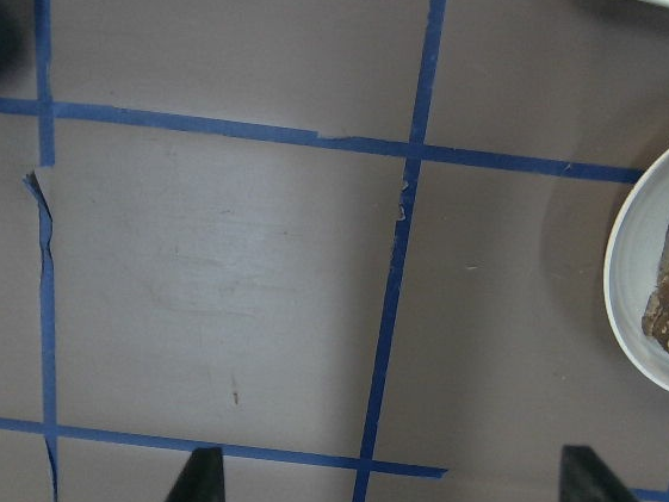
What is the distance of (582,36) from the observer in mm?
339

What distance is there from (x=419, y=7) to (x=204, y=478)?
302mm

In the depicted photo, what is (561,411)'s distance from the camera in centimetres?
40.4

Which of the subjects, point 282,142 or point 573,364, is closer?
point 282,142

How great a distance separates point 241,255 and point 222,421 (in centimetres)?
13.0

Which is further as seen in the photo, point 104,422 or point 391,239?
point 104,422

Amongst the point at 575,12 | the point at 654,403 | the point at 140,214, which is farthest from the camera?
the point at 654,403

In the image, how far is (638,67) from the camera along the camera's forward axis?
1.124ft

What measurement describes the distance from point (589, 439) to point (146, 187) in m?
0.368

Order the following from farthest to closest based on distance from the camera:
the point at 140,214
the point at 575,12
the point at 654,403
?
the point at 654,403, the point at 140,214, the point at 575,12

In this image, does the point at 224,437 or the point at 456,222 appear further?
the point at 224,437

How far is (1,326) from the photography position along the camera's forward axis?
0.397 meters

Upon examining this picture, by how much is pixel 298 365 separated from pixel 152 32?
9.46 inches

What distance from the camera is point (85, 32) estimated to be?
34.7 centimetres

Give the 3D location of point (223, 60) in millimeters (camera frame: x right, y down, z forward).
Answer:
(-69, -119, 349)

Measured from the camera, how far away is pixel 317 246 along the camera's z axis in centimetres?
37.7

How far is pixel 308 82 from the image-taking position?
0.350 meters

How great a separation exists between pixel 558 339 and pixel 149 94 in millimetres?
322

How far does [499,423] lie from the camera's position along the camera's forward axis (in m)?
0.407

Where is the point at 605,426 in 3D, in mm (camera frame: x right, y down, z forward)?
(202, 131, 406)

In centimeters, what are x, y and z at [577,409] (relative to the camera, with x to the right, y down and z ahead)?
(18.0, 11.7, 40.3)

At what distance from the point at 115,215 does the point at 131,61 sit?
0.100 meters

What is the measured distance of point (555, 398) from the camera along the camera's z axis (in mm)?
401
